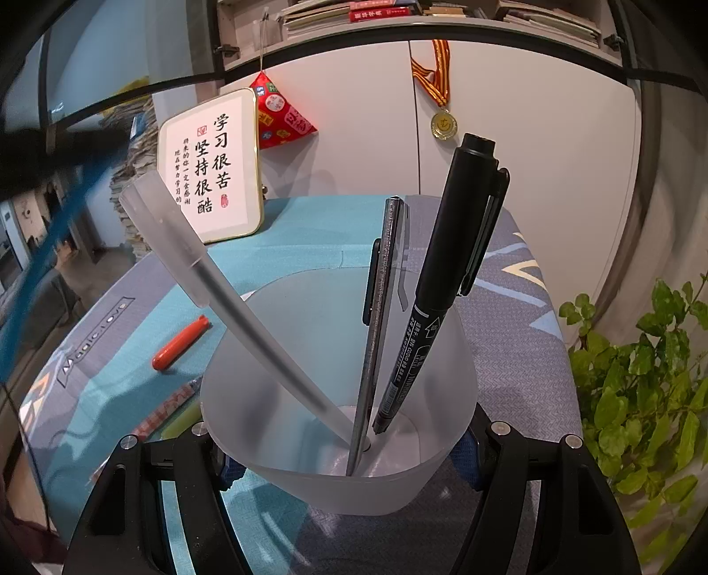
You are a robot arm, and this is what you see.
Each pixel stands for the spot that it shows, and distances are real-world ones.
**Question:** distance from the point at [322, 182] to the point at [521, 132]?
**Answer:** 47.2 centimeters.

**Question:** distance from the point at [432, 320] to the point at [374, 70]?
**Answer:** 58.7 centimeters.

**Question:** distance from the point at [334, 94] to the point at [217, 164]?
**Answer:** 32.4 centimeters.

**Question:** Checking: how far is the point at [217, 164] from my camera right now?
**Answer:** 32.8 centimeters.

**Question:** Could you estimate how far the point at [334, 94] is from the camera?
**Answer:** 46.5 centimeters.

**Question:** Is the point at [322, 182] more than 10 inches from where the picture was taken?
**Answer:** Yes.

